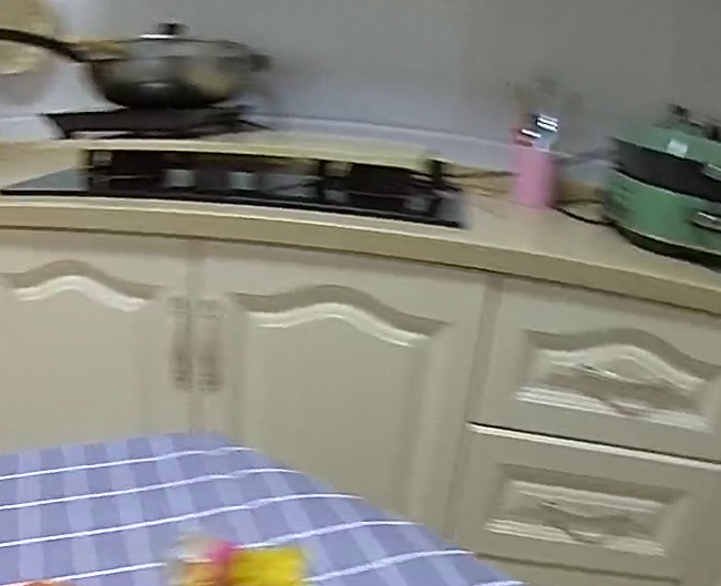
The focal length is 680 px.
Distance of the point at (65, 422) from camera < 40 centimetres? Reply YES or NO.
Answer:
NO
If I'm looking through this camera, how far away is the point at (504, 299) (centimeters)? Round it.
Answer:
~89 centimetres
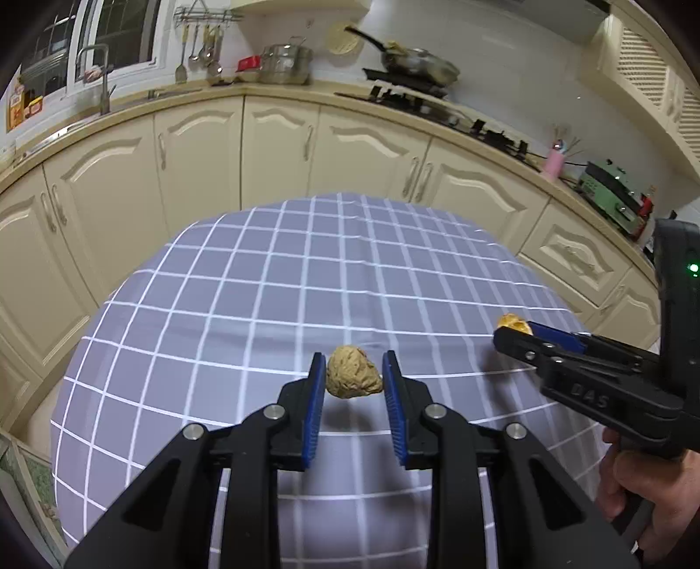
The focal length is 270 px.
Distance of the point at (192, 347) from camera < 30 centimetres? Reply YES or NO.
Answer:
YES
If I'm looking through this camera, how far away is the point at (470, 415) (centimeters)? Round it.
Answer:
~16 centimetres
